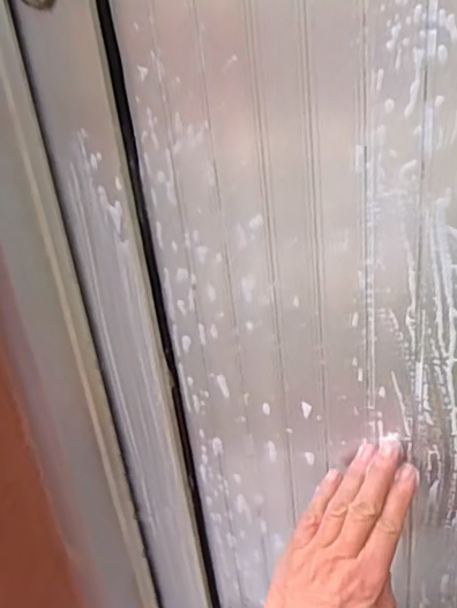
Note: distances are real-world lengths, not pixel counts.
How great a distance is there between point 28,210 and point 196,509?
0.916 ft

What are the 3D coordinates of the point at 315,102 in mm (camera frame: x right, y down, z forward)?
(48, -106, 377)

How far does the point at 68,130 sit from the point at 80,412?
0.722 ft

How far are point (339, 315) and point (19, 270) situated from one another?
0.759ft

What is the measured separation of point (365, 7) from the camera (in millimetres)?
345

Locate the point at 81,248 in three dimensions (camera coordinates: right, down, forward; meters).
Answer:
(-0.107, -0.037, 0.498)

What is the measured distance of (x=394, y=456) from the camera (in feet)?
1.372

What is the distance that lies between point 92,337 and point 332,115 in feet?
0.856

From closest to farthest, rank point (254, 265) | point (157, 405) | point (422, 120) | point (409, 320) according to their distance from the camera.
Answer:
point (422, 120) < point (409, 320) < point (254, 265) < point (157, 405)

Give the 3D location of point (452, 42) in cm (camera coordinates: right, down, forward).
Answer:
(10.6, -12.0, 32.9)

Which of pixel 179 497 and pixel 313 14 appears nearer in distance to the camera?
pixel 313 14

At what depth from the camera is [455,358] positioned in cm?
38.2

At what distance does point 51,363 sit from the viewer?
1.703 feet

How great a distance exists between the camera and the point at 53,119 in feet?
1.517

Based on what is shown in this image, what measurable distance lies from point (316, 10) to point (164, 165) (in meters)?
0.135

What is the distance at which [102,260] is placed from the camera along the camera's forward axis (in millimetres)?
490

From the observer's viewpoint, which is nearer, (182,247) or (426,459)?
(426,459)

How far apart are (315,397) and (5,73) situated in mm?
288

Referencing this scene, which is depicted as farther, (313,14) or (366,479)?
(366,479)

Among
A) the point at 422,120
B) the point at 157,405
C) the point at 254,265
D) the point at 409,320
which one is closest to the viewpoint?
the point at 422,120

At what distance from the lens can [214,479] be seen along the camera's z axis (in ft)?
1.764

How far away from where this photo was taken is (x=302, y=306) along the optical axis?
1.403ft

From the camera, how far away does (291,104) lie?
385mm
